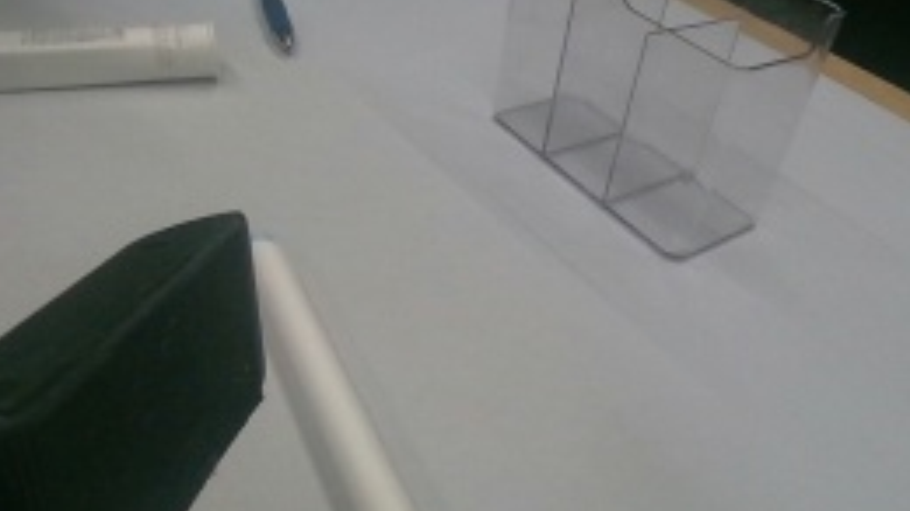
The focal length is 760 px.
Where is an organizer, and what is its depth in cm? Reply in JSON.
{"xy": [666, 50], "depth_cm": 27.3}
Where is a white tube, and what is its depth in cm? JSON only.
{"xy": [299, 351], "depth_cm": 22.6}
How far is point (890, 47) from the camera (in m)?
2.020
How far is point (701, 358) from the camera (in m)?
0.260
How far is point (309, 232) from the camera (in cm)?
27.9
